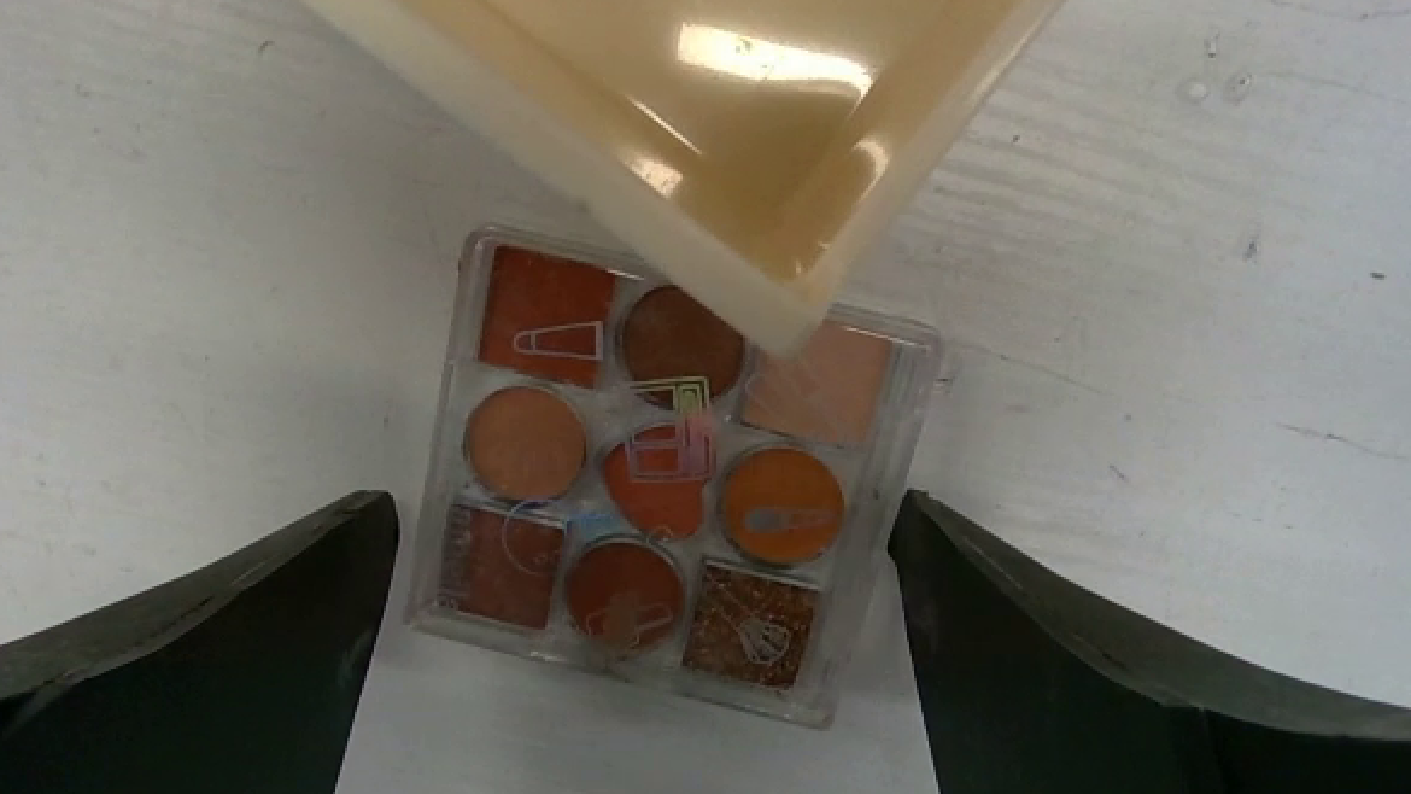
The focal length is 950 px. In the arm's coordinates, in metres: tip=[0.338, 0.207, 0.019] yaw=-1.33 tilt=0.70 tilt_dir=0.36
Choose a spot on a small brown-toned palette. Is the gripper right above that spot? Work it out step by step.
Small brown-toned palette: pixel (659, 510)
Going straight down, the gripper lands at: (644, 519)
Gap right in the picture ~ 0.002 m
Gap up in the picture ~ 0.001 m
Picture right, in the arm's axes = (cos(yaw), sin(yaw)) = (cos(-1.33), sin(-1.33)) = (0.238, -0.971)
Picture up, in the arm's axes = (-sin(yaw), cos(yaw)) = (0.971, 0.238)
Move = gap right * picture right + gap up * picture up = 0.002 * (0.238, -0.971) + 0.001 * (0.971, 0.238) = (0.001, -0.002) m
Target = tip + move = (0.338, 0.207) + (0.001, -0.002) = (0.339, 0.205) m
Distance to move = sqrt(0.001**2 + (-0.002)**2) = 0.002 m
Lined up (within 0.02 m)? 0.002 < 0.02, so yes
